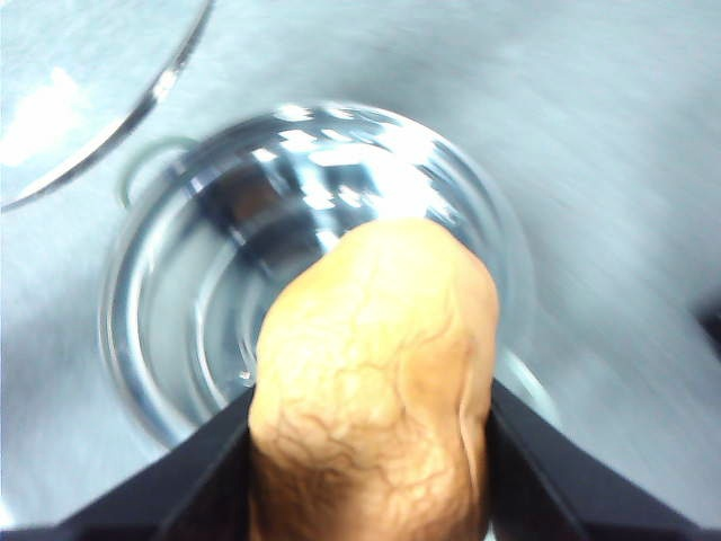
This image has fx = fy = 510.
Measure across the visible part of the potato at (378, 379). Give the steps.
True span: about 4.5 cm
Edges: (258, 379), (490, 379)
Span in pixels = 490 - 258 = 232 px
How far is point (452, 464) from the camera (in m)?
0.089
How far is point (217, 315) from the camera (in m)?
0.380
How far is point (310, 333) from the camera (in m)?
0.093
